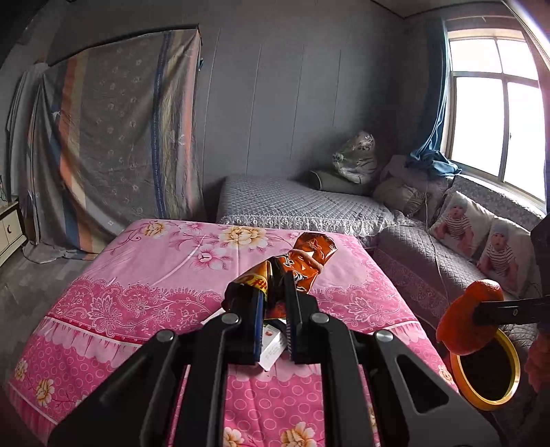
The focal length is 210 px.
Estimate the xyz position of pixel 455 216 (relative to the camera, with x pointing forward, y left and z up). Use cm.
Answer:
(100.5, -118.0, 4.5)

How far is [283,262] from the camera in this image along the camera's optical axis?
0.501ft

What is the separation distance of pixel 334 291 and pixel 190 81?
1.408 m

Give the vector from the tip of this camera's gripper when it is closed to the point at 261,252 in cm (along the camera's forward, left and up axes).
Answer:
(37.6, 3.3, -3.6)

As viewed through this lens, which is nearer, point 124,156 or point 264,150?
point 124,156

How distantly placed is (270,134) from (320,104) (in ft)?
1.934

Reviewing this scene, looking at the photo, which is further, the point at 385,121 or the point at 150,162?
the point at 385,121

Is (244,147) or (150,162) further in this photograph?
(244,147)

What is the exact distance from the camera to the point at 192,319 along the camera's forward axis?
296 millimetres

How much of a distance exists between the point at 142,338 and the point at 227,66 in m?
1.971

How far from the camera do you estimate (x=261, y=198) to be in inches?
51.98

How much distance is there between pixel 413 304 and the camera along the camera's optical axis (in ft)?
2.772

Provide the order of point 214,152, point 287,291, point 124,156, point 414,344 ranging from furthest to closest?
point 214,152 → point 124,156 → point 414,344 → point 287,291

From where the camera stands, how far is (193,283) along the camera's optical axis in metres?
0.368

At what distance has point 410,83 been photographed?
5.636ft

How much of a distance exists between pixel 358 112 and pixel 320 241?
2.213m

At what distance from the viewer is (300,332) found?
0.073 metres

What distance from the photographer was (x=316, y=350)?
66mm

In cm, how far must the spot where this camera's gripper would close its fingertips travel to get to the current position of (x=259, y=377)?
18.8

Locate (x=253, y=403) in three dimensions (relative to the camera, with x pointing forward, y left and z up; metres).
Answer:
(0.182, 0.025, -0.213)

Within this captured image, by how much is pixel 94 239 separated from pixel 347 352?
5.940ft

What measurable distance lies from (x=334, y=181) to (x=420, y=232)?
2.942 ft

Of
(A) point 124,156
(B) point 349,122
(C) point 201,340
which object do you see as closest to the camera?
(C) point 201,340

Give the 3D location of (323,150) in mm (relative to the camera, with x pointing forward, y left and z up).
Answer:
(1974, -485, 719)

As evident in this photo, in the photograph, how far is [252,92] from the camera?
1601 mm

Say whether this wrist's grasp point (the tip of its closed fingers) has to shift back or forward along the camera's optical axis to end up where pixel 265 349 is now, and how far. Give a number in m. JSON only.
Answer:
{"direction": "forward", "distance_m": 0.112}

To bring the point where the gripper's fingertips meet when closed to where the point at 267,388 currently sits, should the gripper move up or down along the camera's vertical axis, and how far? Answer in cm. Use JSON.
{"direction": "down", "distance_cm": 17.1}
